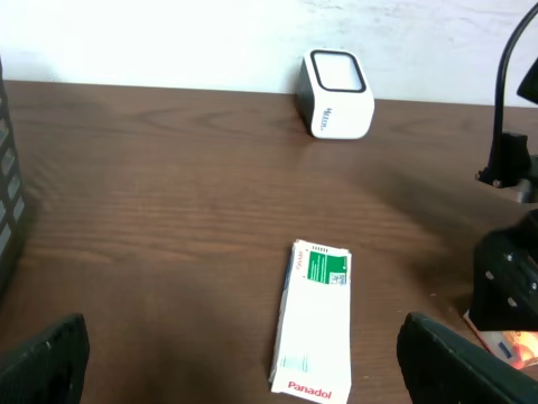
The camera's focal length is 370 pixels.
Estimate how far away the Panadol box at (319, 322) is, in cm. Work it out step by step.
Real span ~ 5.4 cm
Opposite edges: (279, 316), (350, 327)
Span in the image = sqrt((350 - 279)**2 + (327 - 316)**2) = 72 px
Distance from the camera = focal length * real span / span in the image = 370 * 5.4 / 72 = 27.8 cm
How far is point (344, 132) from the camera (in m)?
0.511
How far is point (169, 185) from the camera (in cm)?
40.5
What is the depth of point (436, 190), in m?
0.463
